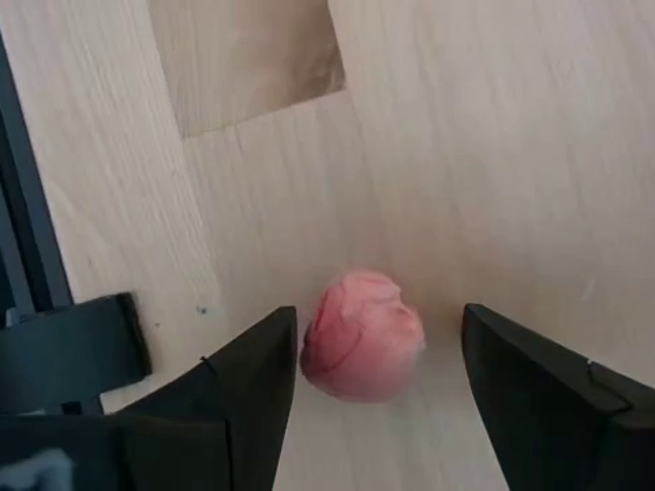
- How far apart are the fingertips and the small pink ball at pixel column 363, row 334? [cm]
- about 1.4 cm
